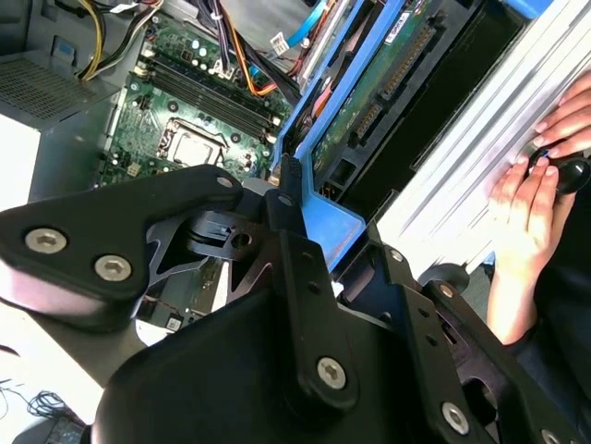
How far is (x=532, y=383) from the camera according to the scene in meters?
0.092

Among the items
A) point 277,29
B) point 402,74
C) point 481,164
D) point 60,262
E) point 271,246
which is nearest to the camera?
point 60,262

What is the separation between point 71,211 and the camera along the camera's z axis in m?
0.073

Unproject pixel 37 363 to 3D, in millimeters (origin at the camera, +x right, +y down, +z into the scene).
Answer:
(-46, 26, 65)

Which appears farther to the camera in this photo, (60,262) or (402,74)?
(402,74)

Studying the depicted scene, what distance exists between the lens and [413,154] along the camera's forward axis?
0.129 m

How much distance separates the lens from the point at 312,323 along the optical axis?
0.072m

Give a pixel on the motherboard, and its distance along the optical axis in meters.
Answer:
(185, 139), 0.413 meters

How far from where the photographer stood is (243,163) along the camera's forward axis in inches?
17.02

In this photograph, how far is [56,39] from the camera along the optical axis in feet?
1.226

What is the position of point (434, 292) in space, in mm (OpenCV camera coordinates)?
(44, 23, 115)

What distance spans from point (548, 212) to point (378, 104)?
15.36 inches

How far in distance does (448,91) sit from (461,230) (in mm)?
435

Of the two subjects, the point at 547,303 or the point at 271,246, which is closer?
the point at 271,246

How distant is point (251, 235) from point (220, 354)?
0.159 ft

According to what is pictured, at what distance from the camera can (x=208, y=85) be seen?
38.2 cm

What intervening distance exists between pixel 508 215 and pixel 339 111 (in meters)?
0.391

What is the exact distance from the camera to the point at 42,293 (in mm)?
61
